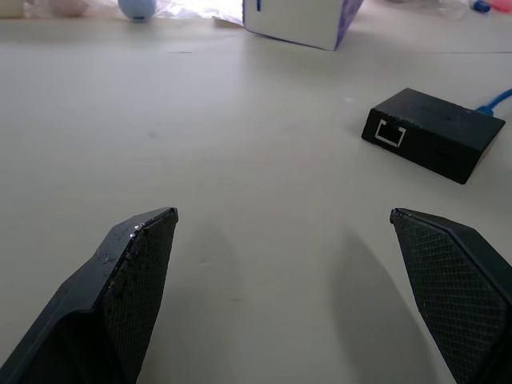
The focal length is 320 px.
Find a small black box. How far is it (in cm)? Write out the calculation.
Position in the image: (445, 136)
Edge pixels: (378, 105), (484, 153)
Span in the image = sqrt((484 - 378)**2 + (153 - 105)**2) = 116 px
Real span ~ 5.6 cm
Distance from the camera = focal length * real span / span in the image = 320 * 5.6 / 116 = 15.4 cm
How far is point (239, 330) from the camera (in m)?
0.09
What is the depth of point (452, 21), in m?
0.47
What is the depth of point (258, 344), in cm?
8.9
